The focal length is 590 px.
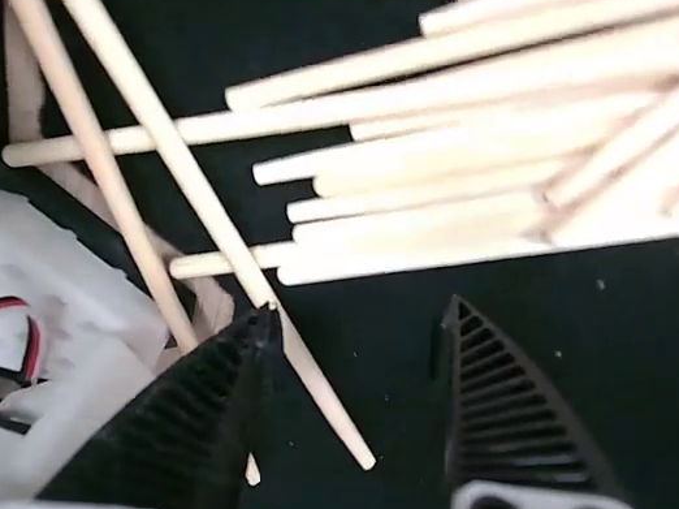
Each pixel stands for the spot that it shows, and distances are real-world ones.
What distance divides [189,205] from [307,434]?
80mm

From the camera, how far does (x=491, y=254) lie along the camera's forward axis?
142 mm

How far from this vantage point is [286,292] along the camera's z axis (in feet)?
0.50

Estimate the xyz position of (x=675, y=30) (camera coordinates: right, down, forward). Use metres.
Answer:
(0.065, -0.043, 0.117)

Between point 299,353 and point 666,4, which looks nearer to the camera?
point 666,4

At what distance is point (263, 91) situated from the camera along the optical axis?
12.5 cm

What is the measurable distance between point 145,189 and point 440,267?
7.4 centimetres

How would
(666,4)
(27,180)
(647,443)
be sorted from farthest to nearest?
(647,443) > (27,180) > (666,4)

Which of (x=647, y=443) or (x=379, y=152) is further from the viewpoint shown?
(x=647, y=443)

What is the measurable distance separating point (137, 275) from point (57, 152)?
3.5 centimetres

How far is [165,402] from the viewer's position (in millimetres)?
101

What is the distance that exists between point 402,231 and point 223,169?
0.146 ft

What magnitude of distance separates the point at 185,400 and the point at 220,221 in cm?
4.5

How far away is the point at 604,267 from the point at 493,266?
1.02 inches

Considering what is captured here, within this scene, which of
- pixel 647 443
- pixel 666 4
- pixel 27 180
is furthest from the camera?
pixel 647 443

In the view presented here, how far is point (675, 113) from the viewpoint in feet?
0.40

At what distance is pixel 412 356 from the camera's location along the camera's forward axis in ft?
0.53

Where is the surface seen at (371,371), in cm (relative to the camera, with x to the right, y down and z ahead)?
(0.9, 3.3, 16.6)

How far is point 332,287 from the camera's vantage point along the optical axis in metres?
0.15

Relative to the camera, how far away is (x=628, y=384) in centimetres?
16.5

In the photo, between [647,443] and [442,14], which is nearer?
[442,14]

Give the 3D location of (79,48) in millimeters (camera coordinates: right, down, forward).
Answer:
(-56, -44, 125)

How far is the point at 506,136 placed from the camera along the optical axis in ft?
0.42
